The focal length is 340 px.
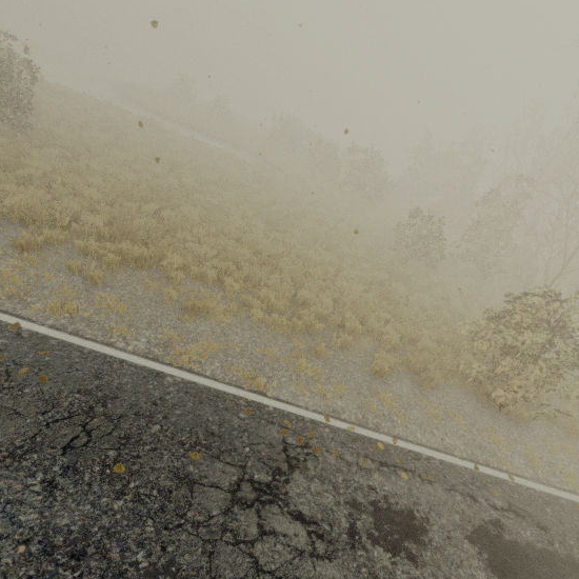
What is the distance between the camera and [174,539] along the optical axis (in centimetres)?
384

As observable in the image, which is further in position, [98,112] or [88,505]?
[98,112]

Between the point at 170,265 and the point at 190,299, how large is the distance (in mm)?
1079

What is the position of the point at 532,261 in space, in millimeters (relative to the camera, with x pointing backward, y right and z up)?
(-16891, 12434, 1414)

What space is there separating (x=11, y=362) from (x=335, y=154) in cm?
2528

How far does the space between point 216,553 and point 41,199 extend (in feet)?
29.7

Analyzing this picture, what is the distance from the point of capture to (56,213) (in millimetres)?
9150

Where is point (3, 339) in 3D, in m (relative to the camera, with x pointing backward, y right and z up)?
(-5.47, -4.52, -0.80)

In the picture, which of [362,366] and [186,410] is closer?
[186,410]

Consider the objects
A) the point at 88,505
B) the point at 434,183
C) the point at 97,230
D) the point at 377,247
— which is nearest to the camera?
the point at 88,505

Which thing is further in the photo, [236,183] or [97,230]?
[236,183]

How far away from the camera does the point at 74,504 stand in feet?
12.6

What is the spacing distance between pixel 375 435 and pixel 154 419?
3941 millimetres

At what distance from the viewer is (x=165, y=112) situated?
2849cm

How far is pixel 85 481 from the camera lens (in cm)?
408

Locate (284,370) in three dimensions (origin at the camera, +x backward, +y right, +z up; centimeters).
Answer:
(-722, -9, -174)

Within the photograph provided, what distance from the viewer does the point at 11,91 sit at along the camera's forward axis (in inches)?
496

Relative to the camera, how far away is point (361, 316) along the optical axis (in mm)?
9991

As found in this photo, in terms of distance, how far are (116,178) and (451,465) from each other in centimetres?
1305

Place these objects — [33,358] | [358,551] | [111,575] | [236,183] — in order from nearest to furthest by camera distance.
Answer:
[111,575]
[358,551]
[33,358]
[236,183]

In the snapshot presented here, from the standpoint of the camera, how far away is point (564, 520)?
5.93m

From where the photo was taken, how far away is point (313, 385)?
7088mm
